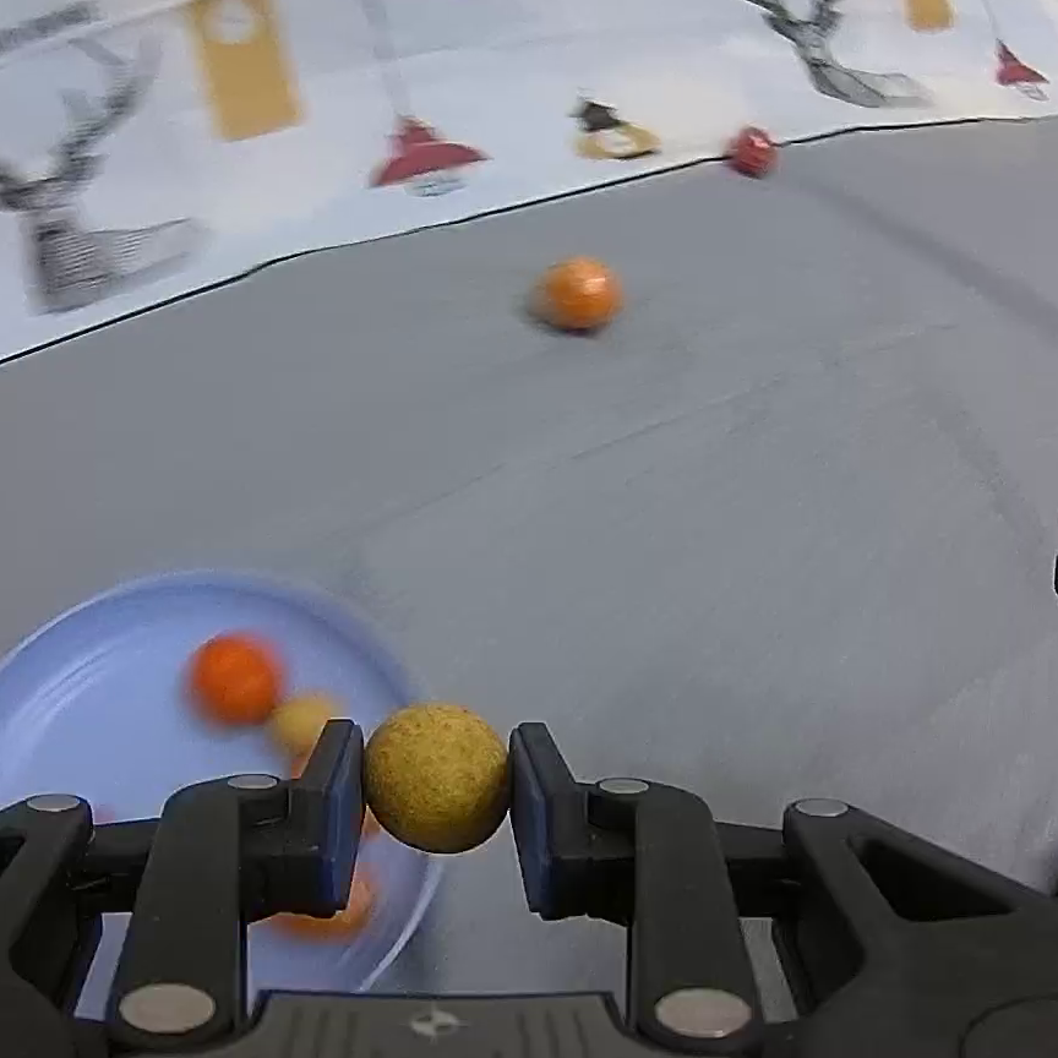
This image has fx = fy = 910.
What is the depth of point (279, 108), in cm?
57.6
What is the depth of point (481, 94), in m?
0.607
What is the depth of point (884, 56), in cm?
66.6
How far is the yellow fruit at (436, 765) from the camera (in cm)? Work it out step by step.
True size: about 2.2 cm
Endpoints: (436, 703), (436, 852)
Size in pixels = 852 - 703 = 149 px
Distance = focal length * true size / size in pixels = 910 * 2.2 / 149 = 13.4 cm
